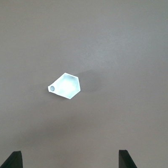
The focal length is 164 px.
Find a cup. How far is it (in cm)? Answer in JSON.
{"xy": [65, 86], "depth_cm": 62.8}
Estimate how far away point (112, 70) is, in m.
0.623
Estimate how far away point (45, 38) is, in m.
0.615
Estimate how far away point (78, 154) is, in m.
0.668
